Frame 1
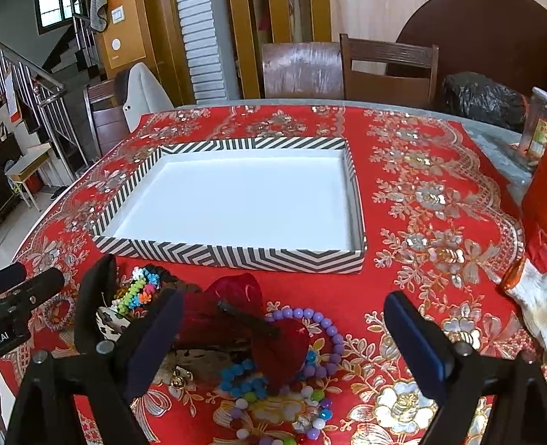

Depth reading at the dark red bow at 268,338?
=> 183 mm
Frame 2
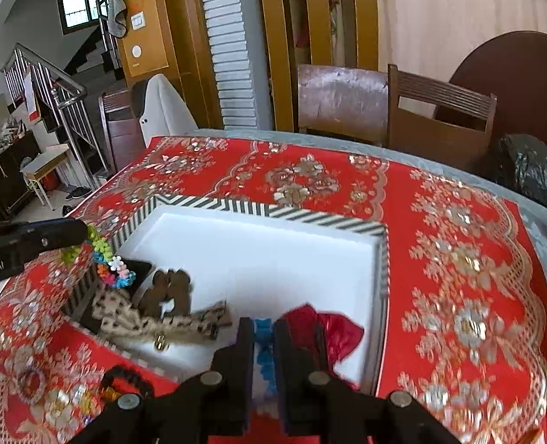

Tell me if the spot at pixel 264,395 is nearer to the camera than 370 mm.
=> yes
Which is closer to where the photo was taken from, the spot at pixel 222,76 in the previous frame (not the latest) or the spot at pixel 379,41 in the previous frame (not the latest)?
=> the spot at pixel 379,41 in the previous frame (not the latest)
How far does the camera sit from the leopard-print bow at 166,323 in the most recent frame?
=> 226 mm
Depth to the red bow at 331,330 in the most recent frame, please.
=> 214 mm
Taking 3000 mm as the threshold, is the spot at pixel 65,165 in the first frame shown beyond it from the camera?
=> no
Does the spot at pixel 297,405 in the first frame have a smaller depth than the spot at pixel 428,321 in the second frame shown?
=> yes
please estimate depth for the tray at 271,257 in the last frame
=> 309 mm
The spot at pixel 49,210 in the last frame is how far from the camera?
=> 1990 mm
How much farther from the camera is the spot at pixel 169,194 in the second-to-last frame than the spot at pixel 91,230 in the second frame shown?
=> 213 mm
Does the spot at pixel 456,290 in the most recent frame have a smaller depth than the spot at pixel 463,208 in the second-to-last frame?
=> yes
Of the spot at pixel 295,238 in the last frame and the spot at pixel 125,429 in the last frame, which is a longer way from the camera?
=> the spot at pixel 295,238 in the last frame
